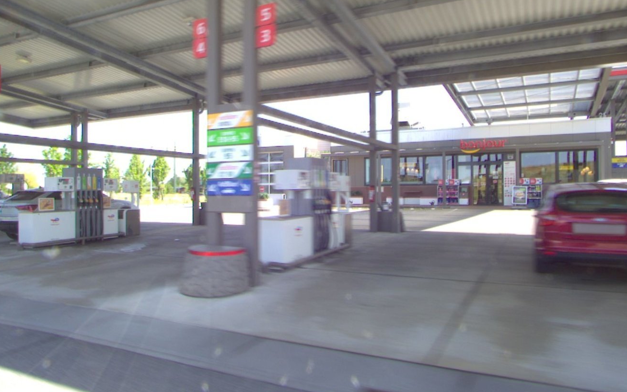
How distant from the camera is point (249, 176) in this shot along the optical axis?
7104 millimetres

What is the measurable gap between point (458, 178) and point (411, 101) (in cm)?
628

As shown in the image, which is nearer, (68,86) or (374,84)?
(374,84)

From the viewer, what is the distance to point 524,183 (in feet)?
84.9

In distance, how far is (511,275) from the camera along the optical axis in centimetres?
807

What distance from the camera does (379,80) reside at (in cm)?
1523

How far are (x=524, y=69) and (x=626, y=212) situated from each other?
796 centimetres

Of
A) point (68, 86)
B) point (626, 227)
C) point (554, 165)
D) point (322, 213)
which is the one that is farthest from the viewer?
point (554, 165)

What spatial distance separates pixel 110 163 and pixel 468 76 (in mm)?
40283

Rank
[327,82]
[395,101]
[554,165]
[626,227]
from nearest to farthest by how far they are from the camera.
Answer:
[626,227], [395,101], [327,82], [554,165]

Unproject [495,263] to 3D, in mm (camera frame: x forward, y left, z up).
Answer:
(9205, -3444, -1238)

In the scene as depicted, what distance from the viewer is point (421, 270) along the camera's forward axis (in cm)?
855

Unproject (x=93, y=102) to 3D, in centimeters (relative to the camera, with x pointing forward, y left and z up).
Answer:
(2029, 980, 397)

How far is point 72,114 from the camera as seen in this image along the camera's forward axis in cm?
2062

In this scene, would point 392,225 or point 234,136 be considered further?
point 392,225

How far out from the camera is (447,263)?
924 cm

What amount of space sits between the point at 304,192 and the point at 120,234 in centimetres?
685

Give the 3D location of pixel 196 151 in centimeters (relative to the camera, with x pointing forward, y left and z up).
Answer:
(1758, 445, 161)

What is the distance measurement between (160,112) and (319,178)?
42.0 ft

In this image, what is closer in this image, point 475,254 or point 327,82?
point 475,254

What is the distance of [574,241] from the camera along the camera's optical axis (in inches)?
290

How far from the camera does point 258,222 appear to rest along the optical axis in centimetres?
716

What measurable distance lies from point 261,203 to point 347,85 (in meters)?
10.2
